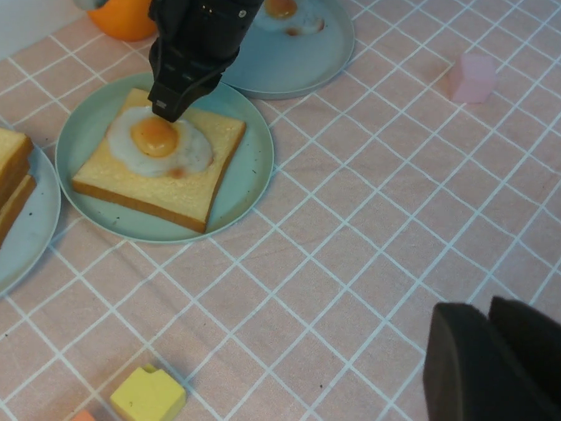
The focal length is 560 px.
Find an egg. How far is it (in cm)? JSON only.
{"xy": [163, 148], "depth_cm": 49.2}
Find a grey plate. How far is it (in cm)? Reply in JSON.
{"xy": [285, 65], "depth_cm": 62.1}
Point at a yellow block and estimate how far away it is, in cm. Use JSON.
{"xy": [149, 398], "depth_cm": 37.9}
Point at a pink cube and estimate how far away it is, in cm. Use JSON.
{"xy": [471, 75], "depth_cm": 59.6}
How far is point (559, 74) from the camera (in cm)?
67.4
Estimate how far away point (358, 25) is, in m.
0.682
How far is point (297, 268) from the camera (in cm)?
48.7
